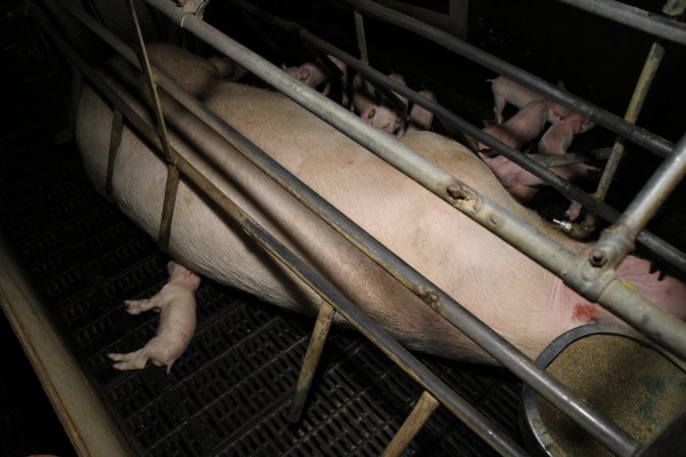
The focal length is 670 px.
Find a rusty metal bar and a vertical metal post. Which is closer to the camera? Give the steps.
Rusty metal bar: pixel (309, 275), depth ~ 132.6 cm
Vertical metal post: pixel (619, 141), depth ~ 161.9 cm
Comparison: 132.6 < 161.9
Closer: rusty metal bar
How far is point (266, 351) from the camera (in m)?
2.067
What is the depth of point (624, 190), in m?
2.316
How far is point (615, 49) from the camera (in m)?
2.387
